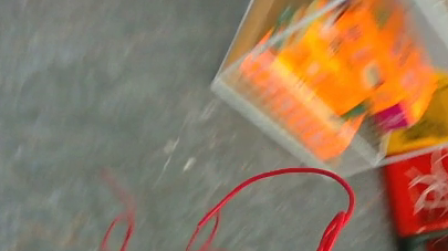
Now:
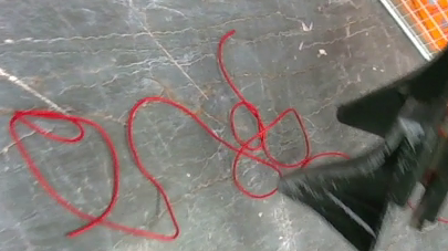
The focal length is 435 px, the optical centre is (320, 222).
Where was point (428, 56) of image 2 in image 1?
[296, 146]
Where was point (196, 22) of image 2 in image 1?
[61, 164]
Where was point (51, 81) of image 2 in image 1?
out of view
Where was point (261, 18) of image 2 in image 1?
[125, 147]
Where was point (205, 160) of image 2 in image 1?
out of view
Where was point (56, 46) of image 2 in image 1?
out of view
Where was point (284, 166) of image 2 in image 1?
out of view
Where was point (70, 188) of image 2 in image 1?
out of view
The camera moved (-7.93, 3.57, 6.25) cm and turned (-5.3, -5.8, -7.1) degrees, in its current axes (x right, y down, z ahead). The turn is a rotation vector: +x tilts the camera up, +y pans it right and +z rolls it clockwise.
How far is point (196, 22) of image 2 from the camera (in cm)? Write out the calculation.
Same point in image 1: (61, 164)
Lens distortion: small
Corrected for the turn = (61, 164) rotated by (5.3, 5.8, 7.1) degrees = (124, 98)
Shift in y = 98 - 22 = 76 px
Pixels from centre = 98 - 222 = -124 px
Depth = (focal length × move down - pixels from centre × move ahead) / shift = (435 × 3.57 - (-124) × 6.25) / 76 = (1552.95 - (-775)) / 76 = 2327.95 / 76 = 30.6 cm
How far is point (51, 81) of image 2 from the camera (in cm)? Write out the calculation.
Same point in image 1: out of view, so can't triangulate
Depth by eye ≈ 24.7 cm
